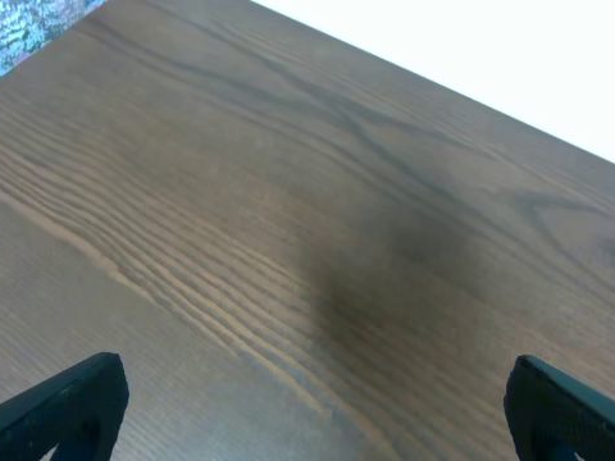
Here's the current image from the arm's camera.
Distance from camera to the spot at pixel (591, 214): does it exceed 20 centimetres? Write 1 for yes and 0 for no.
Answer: 1
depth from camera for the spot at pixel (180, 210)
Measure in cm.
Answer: roughly 36.8 centimetres
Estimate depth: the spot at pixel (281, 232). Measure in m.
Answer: roughly 0.362 metres
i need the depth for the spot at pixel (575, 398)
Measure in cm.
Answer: roughly 7.1 centimetres
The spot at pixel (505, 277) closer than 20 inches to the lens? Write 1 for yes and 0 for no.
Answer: 1
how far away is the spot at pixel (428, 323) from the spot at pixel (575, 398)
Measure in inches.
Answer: roughly 10.5 inches
